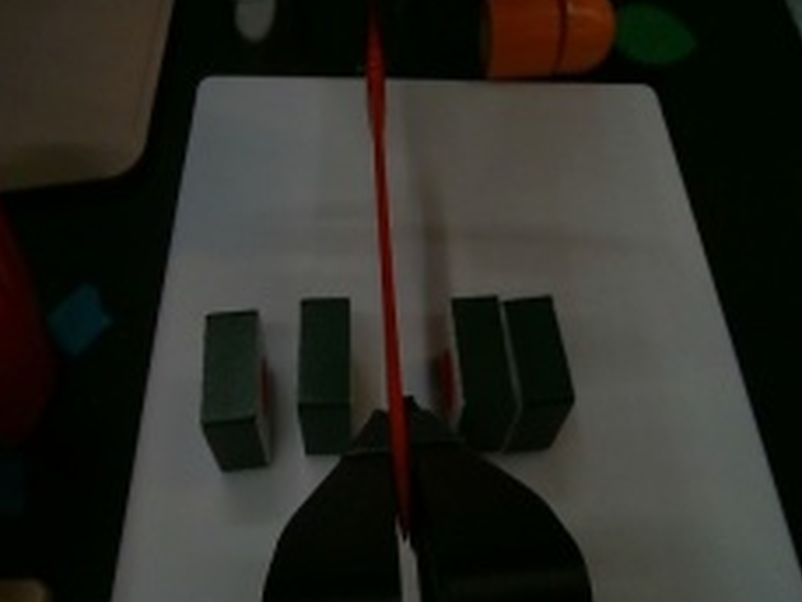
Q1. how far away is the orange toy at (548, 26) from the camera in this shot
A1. About 30.8 centimeters.

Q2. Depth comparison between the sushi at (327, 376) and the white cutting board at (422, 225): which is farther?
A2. The white cutting board.

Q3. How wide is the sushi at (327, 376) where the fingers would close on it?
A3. About 1.8 centimeters.

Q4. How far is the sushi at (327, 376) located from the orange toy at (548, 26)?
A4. About 21.5 centimeters.

